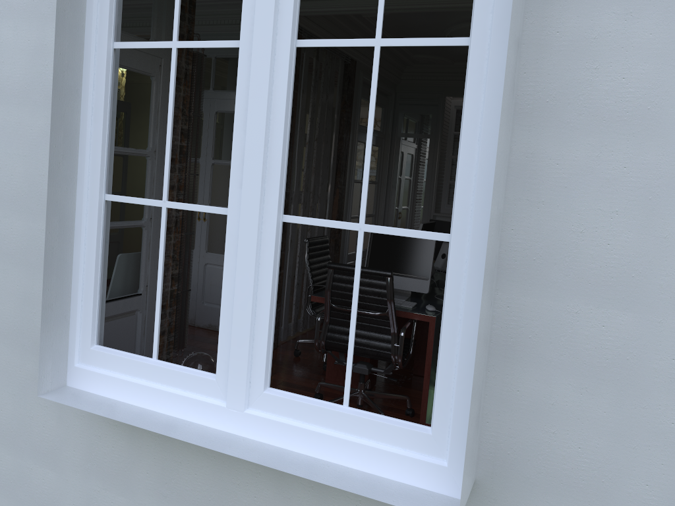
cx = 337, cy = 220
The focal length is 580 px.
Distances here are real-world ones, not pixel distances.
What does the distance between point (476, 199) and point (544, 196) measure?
214 millimetres

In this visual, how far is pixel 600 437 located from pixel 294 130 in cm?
384

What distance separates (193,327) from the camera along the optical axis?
561 centimetres

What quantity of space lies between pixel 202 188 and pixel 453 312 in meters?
4.26

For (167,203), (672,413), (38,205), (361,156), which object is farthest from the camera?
(361,156)

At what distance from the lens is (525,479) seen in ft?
5.54

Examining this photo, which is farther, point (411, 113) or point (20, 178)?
point (411, 113)

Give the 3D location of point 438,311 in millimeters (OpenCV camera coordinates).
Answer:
(653, 596, 3793)

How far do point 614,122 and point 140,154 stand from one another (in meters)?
2.73

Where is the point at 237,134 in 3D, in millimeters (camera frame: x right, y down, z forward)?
(-322, -278, 1881)

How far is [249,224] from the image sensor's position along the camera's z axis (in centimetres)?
186

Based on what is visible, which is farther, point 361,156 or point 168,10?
point 361,156

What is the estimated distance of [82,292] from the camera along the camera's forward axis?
216 cm

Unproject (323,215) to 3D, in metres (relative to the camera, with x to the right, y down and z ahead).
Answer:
(-0.14, -0.05, 5.89)

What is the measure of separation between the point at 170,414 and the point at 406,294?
8.07 ft

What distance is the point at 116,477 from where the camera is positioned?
2290 millimetres

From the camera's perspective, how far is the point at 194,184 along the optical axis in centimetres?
393

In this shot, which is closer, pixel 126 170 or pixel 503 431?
pixel 503 431

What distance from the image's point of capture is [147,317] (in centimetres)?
368

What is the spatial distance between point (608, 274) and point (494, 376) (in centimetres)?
44

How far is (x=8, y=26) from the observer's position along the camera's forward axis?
2433 mm

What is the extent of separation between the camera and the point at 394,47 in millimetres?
6325

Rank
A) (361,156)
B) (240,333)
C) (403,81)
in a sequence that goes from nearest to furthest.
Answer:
(240,333) < (361,156) < (403,81)
